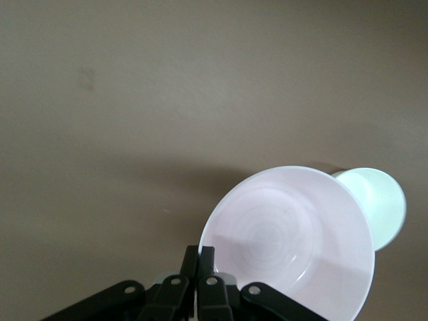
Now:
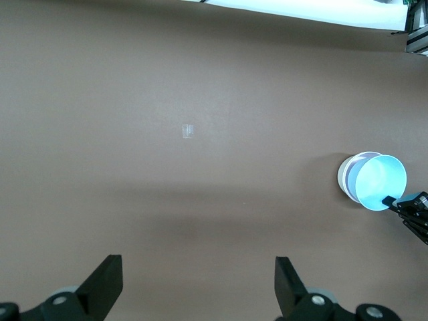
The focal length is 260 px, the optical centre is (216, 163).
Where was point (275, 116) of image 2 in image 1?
[236, 75]
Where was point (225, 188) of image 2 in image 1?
[136, 182]
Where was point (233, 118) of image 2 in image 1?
[163, 68]
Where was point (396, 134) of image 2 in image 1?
out of view
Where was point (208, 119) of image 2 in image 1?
[121, 62]
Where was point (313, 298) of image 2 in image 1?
on the gripper
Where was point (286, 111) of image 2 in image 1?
[255, 69]
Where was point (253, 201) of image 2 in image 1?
[181, 209]
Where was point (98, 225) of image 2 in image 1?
out of view
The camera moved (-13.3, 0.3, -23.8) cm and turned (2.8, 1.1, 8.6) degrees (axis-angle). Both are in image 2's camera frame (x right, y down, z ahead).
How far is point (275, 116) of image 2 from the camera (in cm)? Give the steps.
Match in image 1: (236, 75)
Lens distortion: small
Without the rotation = (236, 75) rotated by (-2.8, -1.1, -8.6) degrees = (219, 87)
Shift in x = 219 - 275 = -56 px
Pixels from centre = 219 - 216 = 3 px
Depth = (focal length * move right - pixels from centre * move ahead) / shift = (260 * (-13.3) - 3 * (-23.8)) / (-56) = (-3458 - (-71.4)) / (-56) = -3386.6 / (-56) = 60.5 cm
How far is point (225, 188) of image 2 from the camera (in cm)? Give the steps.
Match in image 1: (136, 182)
Lens distortion: small
Without the rotation = (136, 182) rotated by (-2.8, -1.1, -8.6) degrees = (135, 207)
Shift in x = 135 - 225 = -90 px
Pixels from centre = 135 - 216 = -81 px
Depth = (focal length * move right - pixels from centre * move ahead) / shift = (260 * (-13.3) - (-81) * (-23.8)) / (-90) = (-3458 - 1927.8) / (-90) = -5385.8 / (-90) = 59.8 cm
